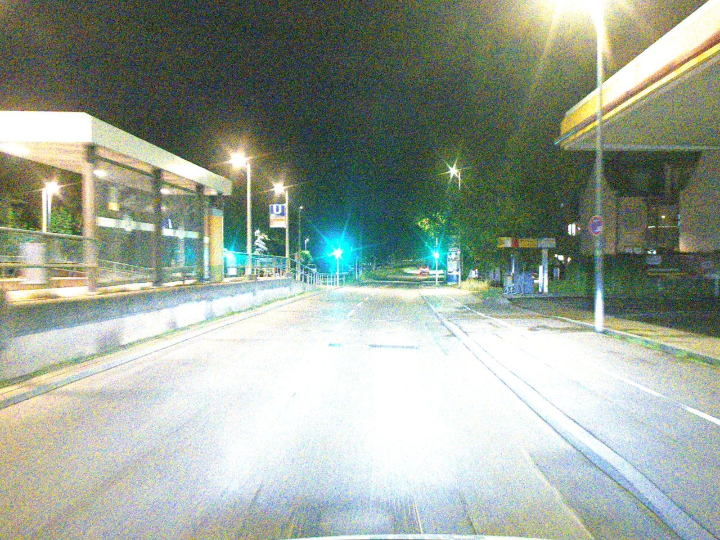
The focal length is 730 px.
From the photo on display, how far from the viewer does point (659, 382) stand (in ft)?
29.6

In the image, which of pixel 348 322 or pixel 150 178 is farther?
pixel 348 322

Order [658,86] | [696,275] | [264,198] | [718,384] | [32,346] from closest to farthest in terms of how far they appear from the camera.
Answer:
[718,384]
[32,346]
[658,86]
[696,275]
[264,198]

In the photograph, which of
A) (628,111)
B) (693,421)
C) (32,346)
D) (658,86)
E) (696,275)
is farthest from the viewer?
(696,275)

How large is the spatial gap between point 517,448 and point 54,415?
470 centimetres

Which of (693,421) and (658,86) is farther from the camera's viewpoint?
(658,86)

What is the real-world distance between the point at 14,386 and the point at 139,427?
2.68 m

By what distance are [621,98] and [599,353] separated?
666 centimetres

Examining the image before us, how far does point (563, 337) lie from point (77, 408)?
9929mm

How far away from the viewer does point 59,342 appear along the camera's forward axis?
10.4 metres

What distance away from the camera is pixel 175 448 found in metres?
6.27

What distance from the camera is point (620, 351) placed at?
12310 millimetres

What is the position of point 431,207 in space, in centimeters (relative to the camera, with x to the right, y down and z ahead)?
(781, -648, 7860)

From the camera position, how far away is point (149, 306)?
1402 cm

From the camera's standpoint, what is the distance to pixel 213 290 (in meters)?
19.2

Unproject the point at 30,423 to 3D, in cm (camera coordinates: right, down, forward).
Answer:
(-323, 144, 729)

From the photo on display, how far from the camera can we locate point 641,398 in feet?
26.1

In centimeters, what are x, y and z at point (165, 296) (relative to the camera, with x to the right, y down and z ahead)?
(-398, 51, 1509)

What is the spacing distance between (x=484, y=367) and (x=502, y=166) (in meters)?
26.0

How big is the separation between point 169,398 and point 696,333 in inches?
478

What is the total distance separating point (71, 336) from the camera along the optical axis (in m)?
10.8

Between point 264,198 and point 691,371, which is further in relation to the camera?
point 264,198

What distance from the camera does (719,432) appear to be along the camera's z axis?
6.28m
